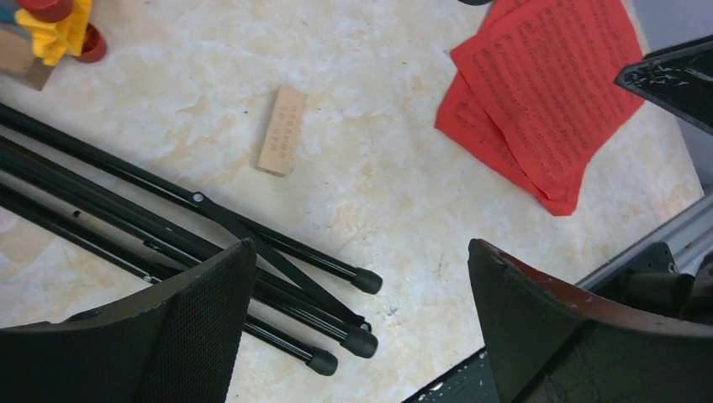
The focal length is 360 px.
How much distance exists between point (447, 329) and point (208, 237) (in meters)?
0.237

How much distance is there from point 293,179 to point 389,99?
0.129m

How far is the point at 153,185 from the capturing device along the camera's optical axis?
0.841 feet

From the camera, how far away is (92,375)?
5.9cm

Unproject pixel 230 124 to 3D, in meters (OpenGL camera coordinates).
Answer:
(-0.110, 0.065, -0.304)

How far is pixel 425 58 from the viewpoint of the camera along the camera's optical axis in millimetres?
388

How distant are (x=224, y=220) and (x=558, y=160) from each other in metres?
0.385

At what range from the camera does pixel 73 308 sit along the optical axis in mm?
248

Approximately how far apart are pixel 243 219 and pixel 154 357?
0.203m

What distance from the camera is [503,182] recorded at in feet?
1.330

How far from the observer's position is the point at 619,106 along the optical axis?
491mm

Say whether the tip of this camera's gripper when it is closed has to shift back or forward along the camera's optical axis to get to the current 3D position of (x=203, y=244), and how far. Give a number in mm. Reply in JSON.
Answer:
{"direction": "forward", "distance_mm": 90}

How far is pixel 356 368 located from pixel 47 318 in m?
0.230

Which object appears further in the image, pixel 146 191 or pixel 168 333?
pixel 146 191

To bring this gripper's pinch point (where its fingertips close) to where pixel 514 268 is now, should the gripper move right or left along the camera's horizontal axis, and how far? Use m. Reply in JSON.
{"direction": "right", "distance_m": 0.045}

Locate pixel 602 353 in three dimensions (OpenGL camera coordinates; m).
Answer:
(0.044, -0.028, -0.066)

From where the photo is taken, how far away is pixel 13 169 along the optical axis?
0.210 m

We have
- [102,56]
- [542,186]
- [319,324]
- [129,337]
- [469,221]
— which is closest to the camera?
[129,337]

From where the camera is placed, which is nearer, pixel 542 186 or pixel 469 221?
pixel 469 221

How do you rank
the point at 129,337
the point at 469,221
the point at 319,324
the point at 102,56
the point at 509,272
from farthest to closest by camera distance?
1. the point at 469,221
2. the point at 102,56
3. the point at 319,324
4. the point at 509,272
5. the point at 129,337

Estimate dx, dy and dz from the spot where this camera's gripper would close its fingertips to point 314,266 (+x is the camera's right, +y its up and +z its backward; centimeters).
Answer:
(-3.9, -3.3, -14.5)

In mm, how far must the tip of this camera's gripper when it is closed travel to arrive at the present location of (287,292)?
127

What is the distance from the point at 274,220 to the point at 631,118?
0.511 metres

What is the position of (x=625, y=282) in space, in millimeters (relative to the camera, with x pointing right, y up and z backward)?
(317, -98, -433)

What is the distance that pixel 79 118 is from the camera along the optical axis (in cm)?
26.4

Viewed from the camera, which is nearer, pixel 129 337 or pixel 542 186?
pixel 129 337

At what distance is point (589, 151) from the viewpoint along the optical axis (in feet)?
1.511
